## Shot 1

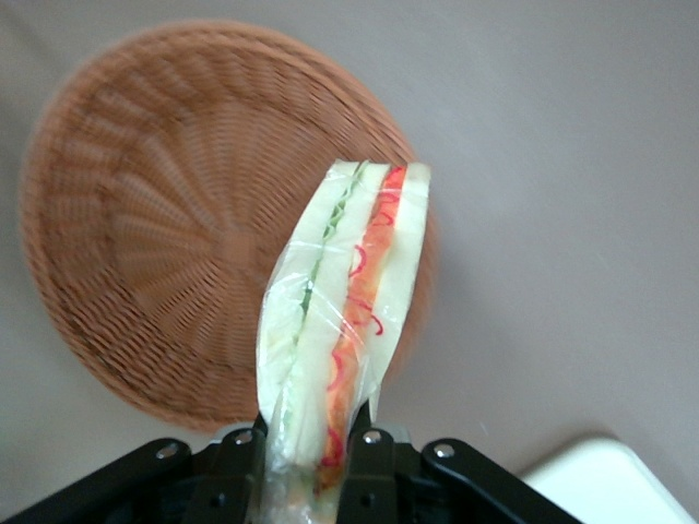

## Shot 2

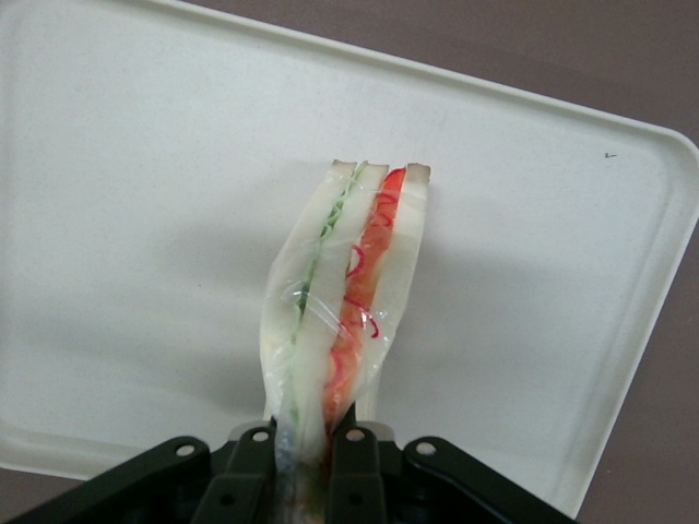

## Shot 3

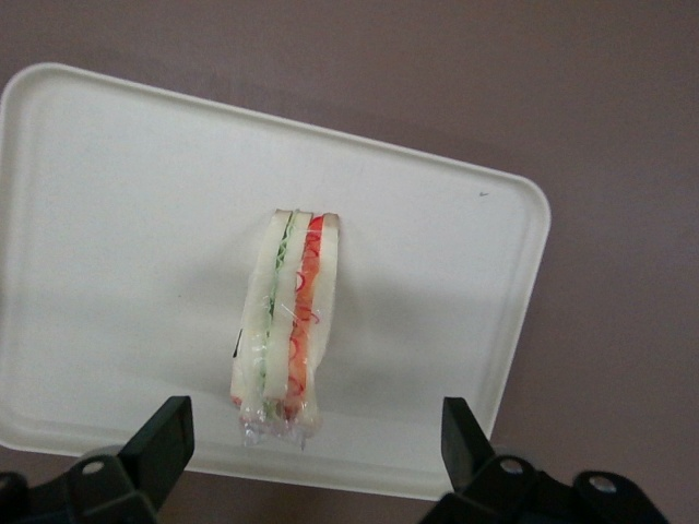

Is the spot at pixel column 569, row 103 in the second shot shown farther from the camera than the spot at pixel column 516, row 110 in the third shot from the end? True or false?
False
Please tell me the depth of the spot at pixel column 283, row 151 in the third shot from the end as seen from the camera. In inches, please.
12.2 in
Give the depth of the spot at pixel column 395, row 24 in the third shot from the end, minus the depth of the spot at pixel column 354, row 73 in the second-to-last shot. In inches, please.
3.1 in
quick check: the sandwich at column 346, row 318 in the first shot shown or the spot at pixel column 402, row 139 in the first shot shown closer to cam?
The sandwich at column 346, row 318 in the first shot shown
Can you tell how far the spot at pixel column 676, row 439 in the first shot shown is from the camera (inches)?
13.9 in
